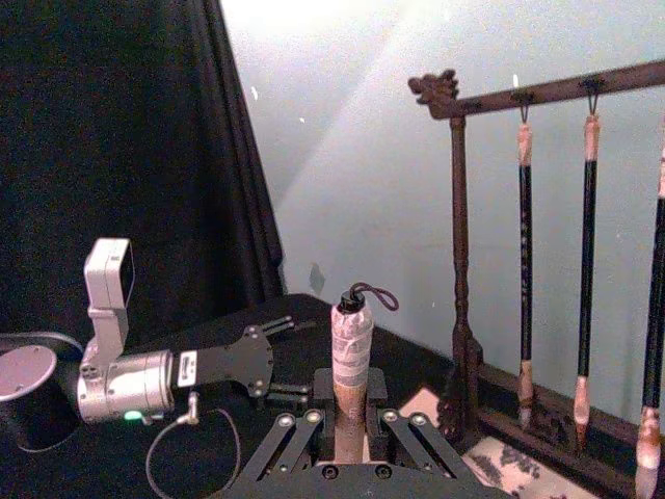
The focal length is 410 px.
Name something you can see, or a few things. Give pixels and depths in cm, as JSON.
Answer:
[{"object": "brush", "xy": [352, 359], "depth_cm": 13.4}]

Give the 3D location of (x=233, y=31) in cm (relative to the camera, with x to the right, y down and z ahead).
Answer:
(-21.3, -48.0, 89.3)

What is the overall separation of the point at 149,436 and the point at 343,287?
1.374 ft

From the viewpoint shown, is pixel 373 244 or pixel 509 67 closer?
pixel 509 67

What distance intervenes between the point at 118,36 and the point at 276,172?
1.363ft

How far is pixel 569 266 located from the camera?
1.365ft

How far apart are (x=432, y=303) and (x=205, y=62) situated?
2.363 ft

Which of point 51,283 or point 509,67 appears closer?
point 509,67

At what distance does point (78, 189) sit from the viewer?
2.673 feet

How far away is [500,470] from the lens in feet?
1.283

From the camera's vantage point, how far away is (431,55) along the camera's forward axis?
48.6 centimetres

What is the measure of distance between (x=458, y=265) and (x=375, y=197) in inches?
11.96

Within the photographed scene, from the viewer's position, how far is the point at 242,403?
569 mm

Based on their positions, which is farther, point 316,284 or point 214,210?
point 214,210

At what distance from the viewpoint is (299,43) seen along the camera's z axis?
2.307 feet

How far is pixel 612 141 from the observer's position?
1.160 ft

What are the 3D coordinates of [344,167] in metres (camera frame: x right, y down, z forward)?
(0.024, -0.140, 0.698)

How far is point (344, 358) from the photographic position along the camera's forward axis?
0.135 m
